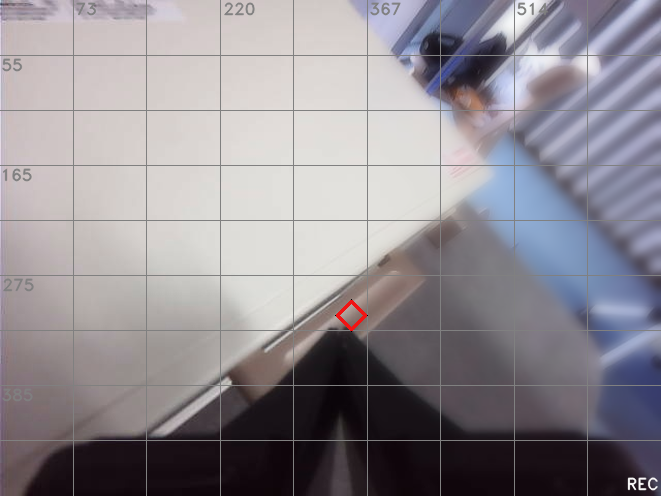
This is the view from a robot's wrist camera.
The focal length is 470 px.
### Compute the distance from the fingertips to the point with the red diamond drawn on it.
~4.4 inches

